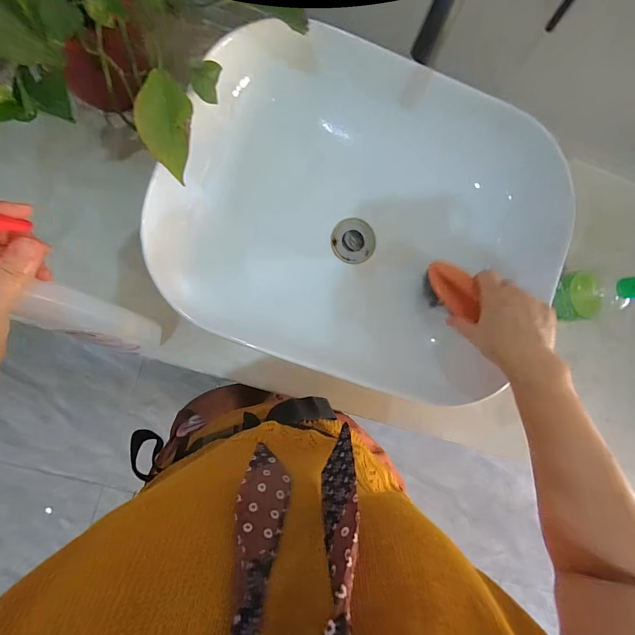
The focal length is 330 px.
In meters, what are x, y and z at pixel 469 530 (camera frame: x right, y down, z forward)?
(0.590, 0.830, 1.260)

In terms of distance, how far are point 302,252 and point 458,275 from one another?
0.22 m

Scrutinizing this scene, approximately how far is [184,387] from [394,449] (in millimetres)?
907

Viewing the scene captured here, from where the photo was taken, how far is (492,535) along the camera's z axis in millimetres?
1208

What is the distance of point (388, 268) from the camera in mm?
516

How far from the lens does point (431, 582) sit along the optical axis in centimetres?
17.4

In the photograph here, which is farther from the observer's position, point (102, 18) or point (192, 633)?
point (102, 18)

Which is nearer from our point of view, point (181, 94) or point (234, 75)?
point (181, 94)

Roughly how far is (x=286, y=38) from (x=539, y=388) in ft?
1.53

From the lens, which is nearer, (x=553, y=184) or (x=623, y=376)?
(x=553, y=184)

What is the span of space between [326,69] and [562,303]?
489 mm

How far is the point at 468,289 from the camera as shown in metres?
0.42

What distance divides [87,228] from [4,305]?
0.31 meters

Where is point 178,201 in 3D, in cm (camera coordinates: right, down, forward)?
(-16.1, -13.4, 38.9)

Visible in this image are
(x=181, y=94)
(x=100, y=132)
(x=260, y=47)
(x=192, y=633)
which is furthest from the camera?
(x=100, y=132)

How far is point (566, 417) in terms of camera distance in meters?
0.30

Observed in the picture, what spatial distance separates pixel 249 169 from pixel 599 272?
62.3 centimetres

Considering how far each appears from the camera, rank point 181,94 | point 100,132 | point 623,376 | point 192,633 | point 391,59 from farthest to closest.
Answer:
point 623,376
point 100,132
point 391,59
point 181,94
point 192,633

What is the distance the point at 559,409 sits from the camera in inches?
12.06

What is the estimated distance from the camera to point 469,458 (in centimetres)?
127.2

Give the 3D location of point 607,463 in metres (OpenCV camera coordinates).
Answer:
(0.255, 0.129, 0.287)

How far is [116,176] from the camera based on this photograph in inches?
20.29

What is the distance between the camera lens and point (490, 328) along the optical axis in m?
0.37
